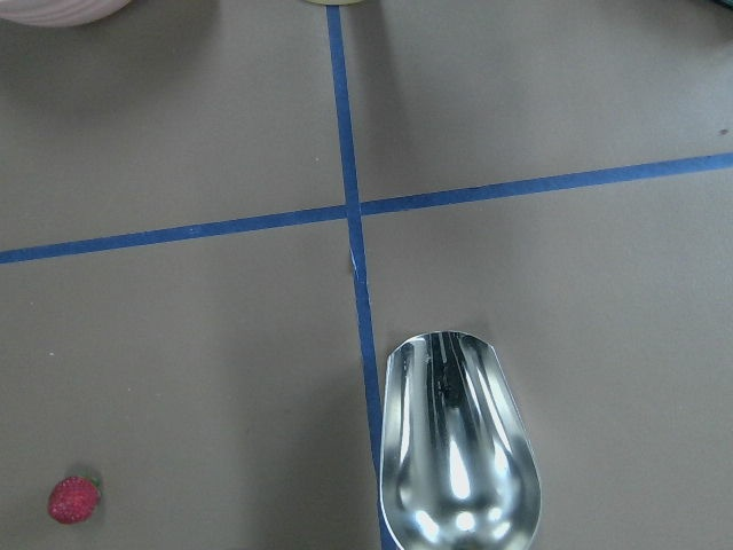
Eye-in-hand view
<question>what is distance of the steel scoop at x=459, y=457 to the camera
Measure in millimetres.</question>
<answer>Maybe 343 millimetres.</answer>
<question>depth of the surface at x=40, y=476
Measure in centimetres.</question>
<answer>39.6 centimetres.</answer>
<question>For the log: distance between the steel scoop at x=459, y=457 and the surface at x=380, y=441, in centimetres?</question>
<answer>It's about 5.8 centimetres.</answer>
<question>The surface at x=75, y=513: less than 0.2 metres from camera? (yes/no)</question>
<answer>No</answer>
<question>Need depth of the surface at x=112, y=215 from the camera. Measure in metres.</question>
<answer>Roughly 0.408 metres.</answer>
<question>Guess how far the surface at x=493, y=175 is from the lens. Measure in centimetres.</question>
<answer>Somewhere near 37.9 centimetres.</answer>
